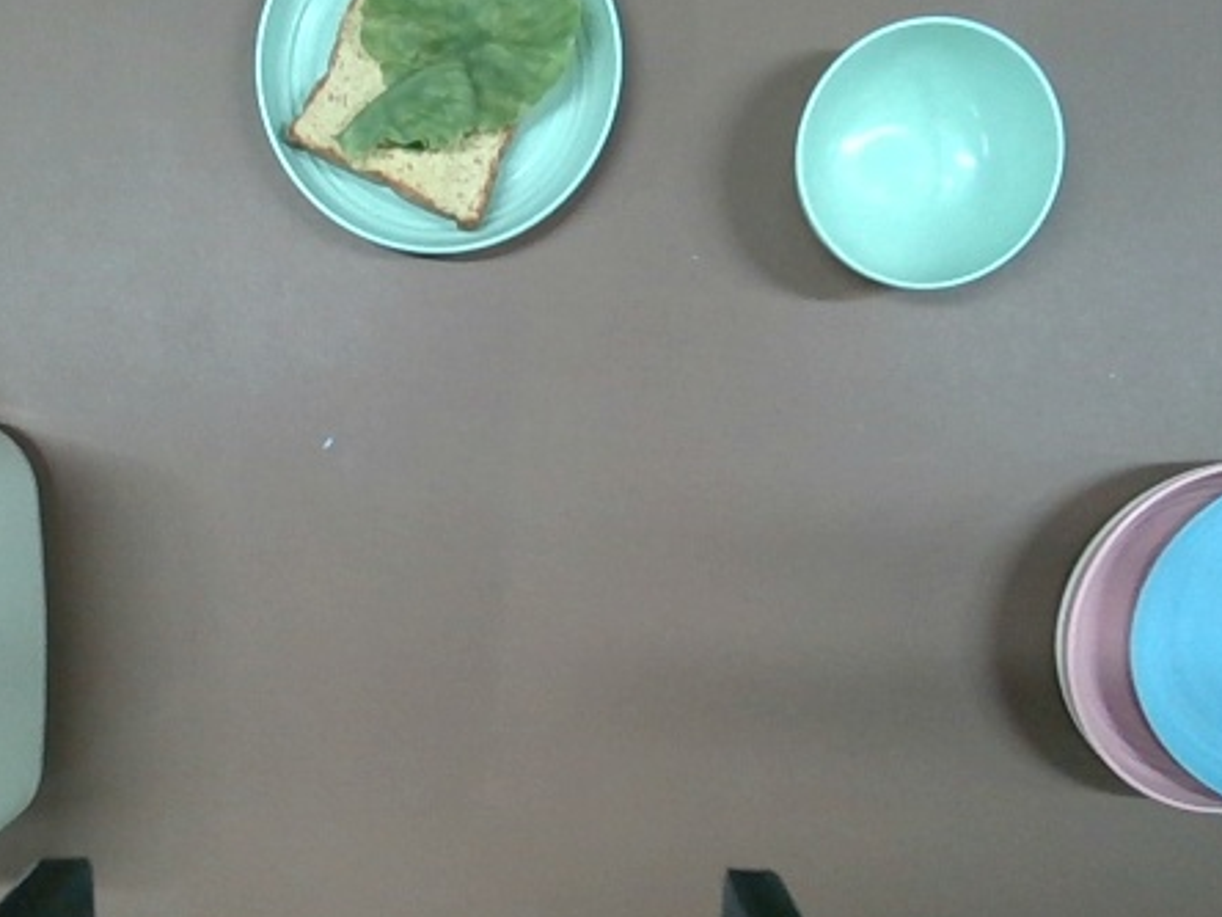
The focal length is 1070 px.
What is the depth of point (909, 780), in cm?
63.0
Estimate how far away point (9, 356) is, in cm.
62.4
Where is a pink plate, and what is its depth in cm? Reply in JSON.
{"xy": [1113, 568], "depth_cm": 56.7}
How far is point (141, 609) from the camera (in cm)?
63.9
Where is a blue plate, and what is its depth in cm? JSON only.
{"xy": [557, 147], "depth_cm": 58.6}
